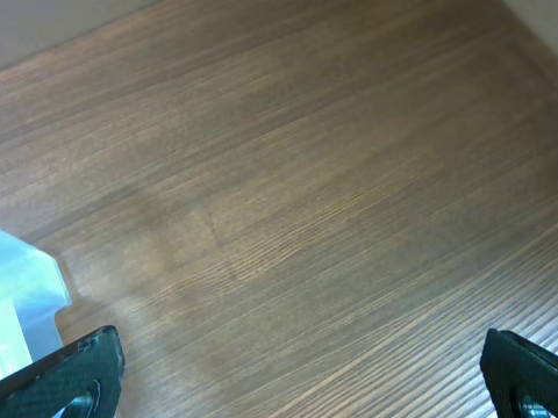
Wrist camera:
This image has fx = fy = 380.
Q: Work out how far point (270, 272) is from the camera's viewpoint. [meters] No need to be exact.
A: 0.38
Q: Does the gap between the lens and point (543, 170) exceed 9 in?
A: yes
